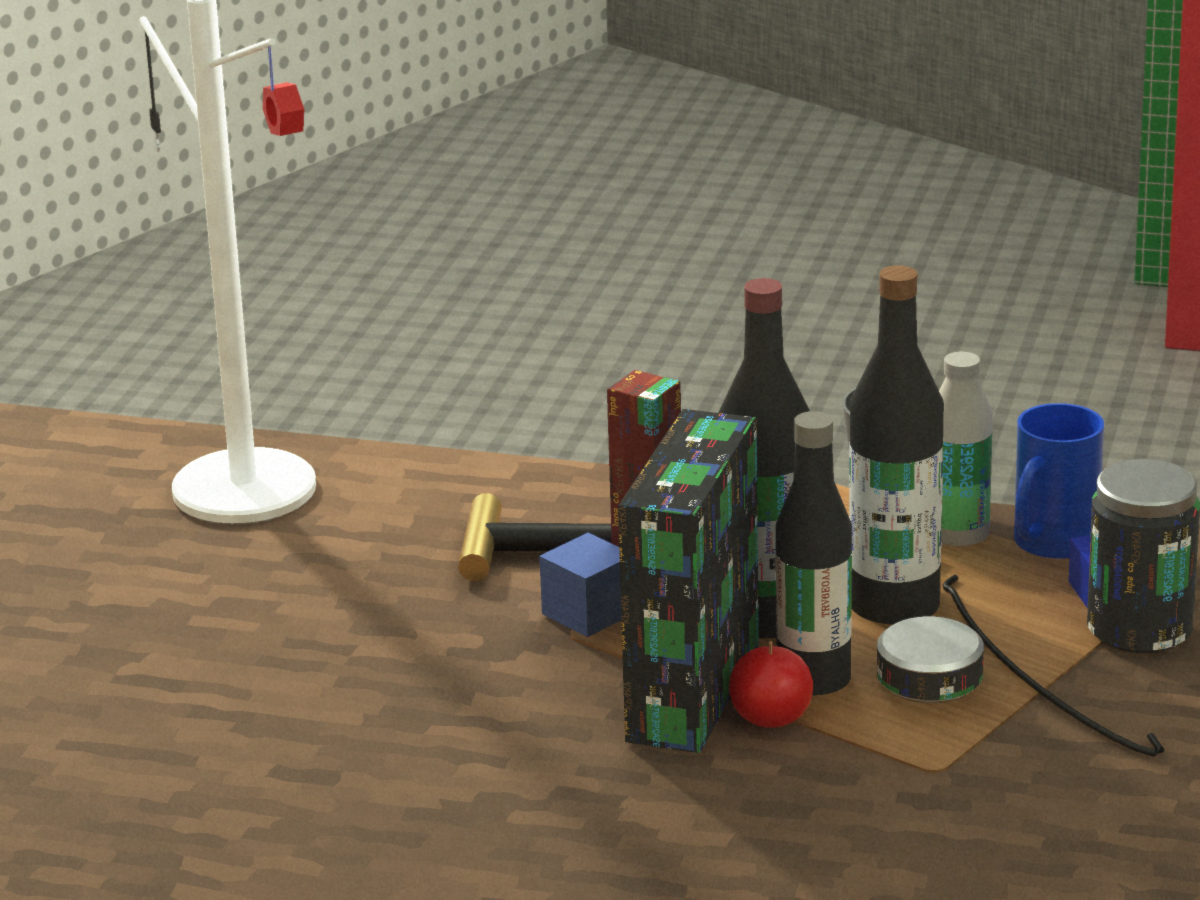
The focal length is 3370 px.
Input: I'd like the distance from the camera to the block at (582, 584).
Output: Depth: 2.76 m.
Input: Quick one: the bottle at (965, 452) nearer the lens than pixel (934, 91)?
Output: Yep.
Input: What's the depth of pixel (1149, 448) in this frame?
Output: Approximately 5.03 m.
Input: For this image, determine the depth of the mug at (1056, 476).
Output: Looks like 2.84 m.
Input: Between pixel (750, 139) and pixel (729, 670), which is at greater depth?
Output: Pixel (750, 139) is further.
Input: Distance between the can at (930, 659) and the mug at (1056, 476) please
Output: It's about 0.26 m.
Input: Would you say the can at (930, 659) lies more than 6 m from where the camera is?
Output: Nope.
Input: The block at (582, 584) to the bottle at (965, 452), how far?
Output: Around 0.36 m.
